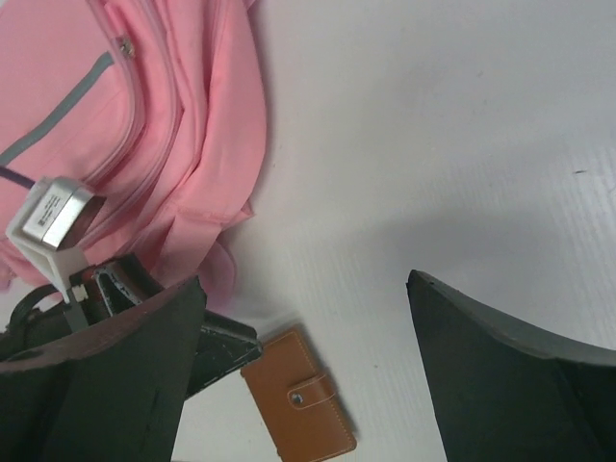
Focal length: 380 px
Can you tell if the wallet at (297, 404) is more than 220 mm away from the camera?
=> Yep
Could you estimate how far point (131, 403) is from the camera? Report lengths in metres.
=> 0.087 m
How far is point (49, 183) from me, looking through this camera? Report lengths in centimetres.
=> 23.8 cm
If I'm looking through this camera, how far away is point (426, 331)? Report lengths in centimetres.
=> 12.7 cm
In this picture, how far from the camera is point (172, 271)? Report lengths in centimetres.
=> 32.2 cm
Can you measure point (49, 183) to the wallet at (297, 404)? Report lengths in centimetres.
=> 24.3 cm
